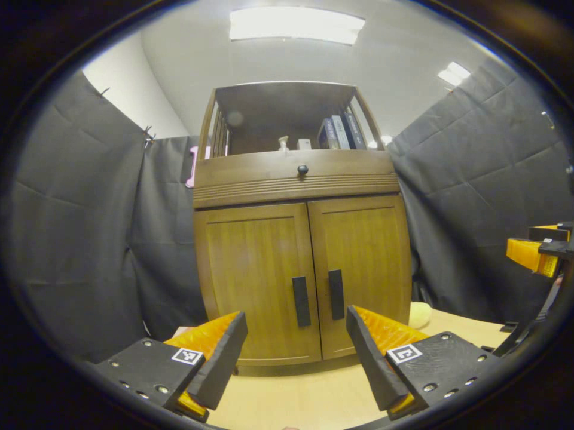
Find which of the surface at x=225, y=100 and the surface at x=350, y=245 lies farther from the camera. the surface at x=225, y=100
Pick the nearer of the surface at x=257, y=113 and the surface at x=223, y=177. the surface at x=223, y=177
Tell me if the surface at x=212, y=235 is nearer to the camera than 90 cm. yes
Tell me the distance between the camera and the surface at x=224, y=313. I need it in cm. 41.8 cm
how far away is the surface at x=299, y=76 from the camera in this shot
I need it in cm. 156.9 cm
